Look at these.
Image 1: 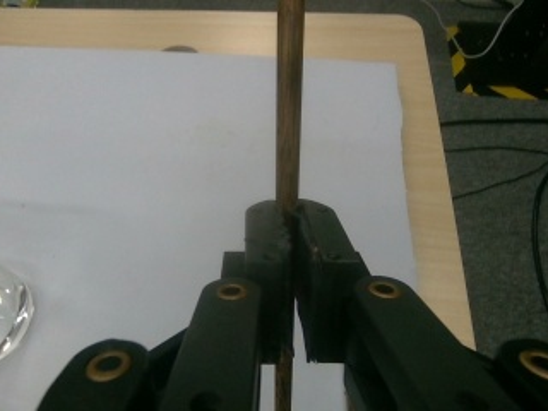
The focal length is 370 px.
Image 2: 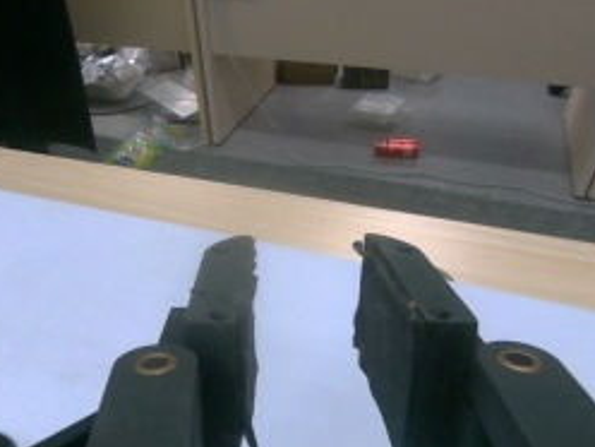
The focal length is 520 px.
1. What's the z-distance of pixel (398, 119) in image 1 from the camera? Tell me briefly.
It's 31.1 cm away.
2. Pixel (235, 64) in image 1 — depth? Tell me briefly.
33.8 cm from the camera.
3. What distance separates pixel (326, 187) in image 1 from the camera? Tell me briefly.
About 28.0 cm from the camera.
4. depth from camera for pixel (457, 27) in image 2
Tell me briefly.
Roughly 142.4 cm.
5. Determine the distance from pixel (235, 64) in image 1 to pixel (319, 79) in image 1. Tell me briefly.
About 7.8 cm, straight-line.
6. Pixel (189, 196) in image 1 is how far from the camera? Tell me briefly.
About 27.5 cm.
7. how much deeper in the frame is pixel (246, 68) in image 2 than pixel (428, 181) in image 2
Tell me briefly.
29.2 cm more distance.
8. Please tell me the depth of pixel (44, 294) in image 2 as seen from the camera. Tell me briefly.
Around 32.8 cm.
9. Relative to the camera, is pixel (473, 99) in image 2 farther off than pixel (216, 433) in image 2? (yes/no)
Yes
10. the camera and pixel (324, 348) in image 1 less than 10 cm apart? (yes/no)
Yes
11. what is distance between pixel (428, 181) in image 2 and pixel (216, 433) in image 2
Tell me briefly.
That's roughly 166.6 cm.
